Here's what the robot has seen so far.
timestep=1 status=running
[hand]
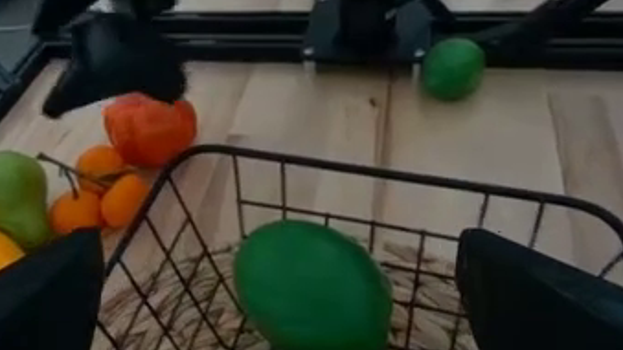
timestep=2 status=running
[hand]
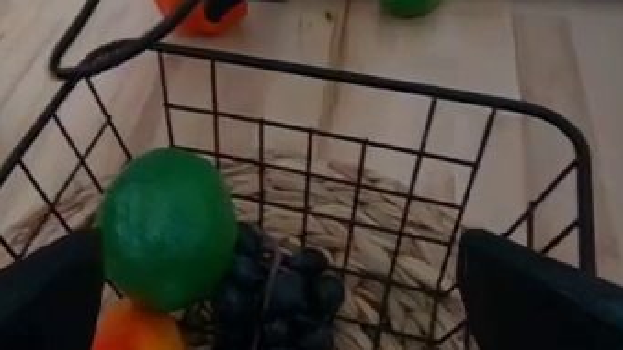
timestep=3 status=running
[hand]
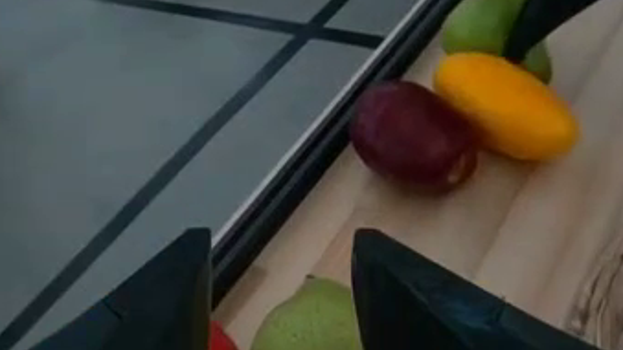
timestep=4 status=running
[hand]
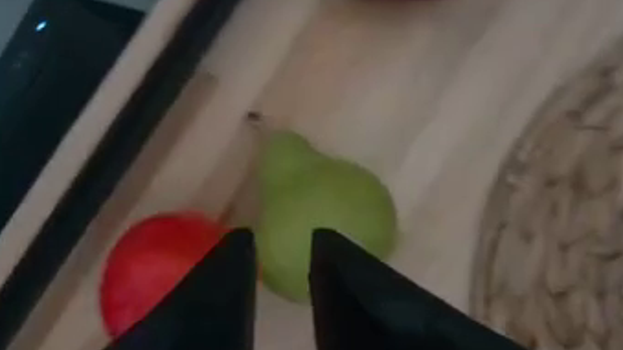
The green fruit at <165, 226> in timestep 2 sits 259 millimeters from the camera.
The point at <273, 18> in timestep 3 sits 2262 millimeters from the camera.
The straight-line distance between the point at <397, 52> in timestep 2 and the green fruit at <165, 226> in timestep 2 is 294 millimeters.
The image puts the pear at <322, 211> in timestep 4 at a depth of 289 millimeters.
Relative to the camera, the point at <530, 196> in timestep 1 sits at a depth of 282 millimeters.
